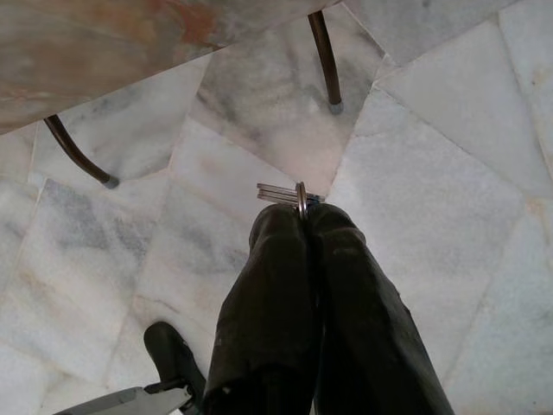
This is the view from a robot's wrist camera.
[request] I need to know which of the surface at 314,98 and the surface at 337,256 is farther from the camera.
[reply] the surface at 314,98
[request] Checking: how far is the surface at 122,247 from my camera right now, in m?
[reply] about 0.704 m
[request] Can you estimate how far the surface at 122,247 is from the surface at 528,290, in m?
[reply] about 0.773 m
